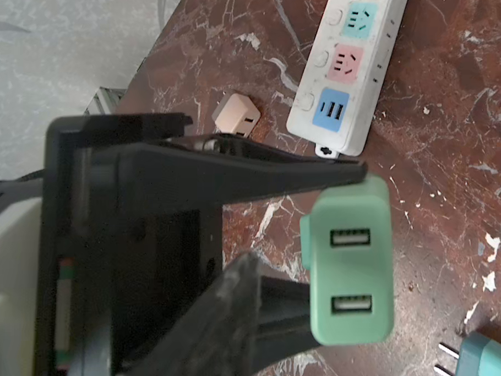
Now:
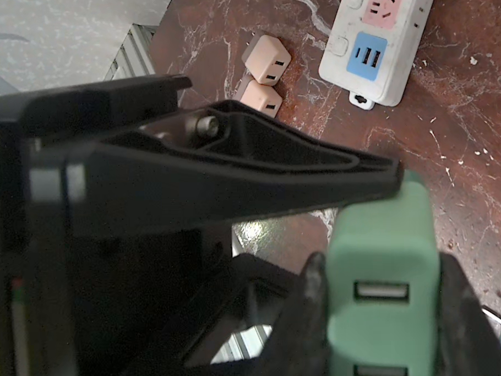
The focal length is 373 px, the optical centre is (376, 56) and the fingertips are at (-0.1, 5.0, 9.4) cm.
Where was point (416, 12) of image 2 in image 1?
[375, 69]
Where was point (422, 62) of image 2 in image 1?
[382, 113]
